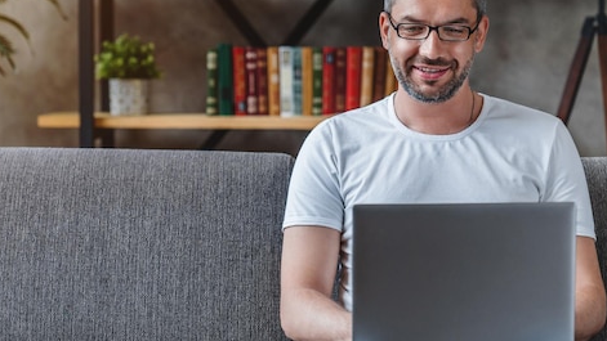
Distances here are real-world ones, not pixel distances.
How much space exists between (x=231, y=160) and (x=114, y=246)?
27cm

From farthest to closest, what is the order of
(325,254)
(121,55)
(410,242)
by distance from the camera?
(121,55) > (325,254) > (410,242)

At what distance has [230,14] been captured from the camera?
330cm

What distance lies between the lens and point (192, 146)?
11.3 ft

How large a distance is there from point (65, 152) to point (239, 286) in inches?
17.1

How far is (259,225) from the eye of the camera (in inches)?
70.9

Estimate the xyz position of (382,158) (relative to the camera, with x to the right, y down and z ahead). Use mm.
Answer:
(133, -20, 1660)

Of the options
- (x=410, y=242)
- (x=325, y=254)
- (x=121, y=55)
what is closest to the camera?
(x=410, y=242)

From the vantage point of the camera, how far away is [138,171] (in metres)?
1.85

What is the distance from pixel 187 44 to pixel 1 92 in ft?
2.20

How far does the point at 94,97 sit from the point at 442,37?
1.78m

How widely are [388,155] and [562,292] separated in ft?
1.50

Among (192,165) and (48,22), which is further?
(48,22)

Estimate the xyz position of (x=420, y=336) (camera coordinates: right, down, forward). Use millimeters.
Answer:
(152, 216, 1282)

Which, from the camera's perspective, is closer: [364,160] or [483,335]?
[483,335]

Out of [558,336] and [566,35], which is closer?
[558,336]

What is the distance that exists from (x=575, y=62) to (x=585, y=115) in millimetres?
381

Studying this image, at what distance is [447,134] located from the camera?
66.1 inches

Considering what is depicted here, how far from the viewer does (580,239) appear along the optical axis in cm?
159

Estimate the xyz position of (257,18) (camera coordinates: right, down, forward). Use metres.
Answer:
(-0.16, -0.52, 3.37)

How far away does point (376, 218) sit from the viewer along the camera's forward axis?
4.20ft

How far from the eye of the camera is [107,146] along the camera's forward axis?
10.6 feet

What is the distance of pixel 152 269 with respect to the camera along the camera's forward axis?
1.79 meters
